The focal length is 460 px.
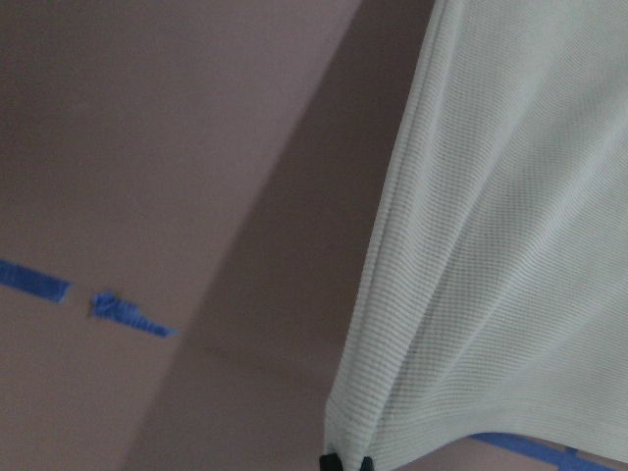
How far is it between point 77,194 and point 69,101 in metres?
0.04

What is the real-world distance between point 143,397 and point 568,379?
0.743 ft

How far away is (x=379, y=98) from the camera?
0.23m

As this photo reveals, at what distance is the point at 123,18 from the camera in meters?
0.20

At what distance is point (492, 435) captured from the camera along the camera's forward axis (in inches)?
10.01

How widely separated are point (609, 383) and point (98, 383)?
0.902 feet

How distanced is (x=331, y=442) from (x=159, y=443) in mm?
96

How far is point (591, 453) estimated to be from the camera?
26.8cm

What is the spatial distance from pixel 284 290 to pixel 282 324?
1.7cm

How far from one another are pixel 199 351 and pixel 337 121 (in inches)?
5.13

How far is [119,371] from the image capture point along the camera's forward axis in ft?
0.68

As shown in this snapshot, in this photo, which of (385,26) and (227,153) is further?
(385,26)

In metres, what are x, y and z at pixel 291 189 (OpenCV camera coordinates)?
(-0.011, -0.024, 0.222)

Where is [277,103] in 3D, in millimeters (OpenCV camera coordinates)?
(-18, -65, 219)

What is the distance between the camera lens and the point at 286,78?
0.22 meters

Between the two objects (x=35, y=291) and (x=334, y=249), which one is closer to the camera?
(x=35, y=291)

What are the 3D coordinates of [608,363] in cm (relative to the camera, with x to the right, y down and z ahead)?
(17.0, 7.2, 26.3)

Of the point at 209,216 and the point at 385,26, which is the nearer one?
the point at 209,216

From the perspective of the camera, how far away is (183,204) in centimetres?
21.0

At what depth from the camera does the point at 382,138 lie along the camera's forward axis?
23.6 centimetres

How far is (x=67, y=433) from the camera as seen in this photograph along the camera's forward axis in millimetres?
201
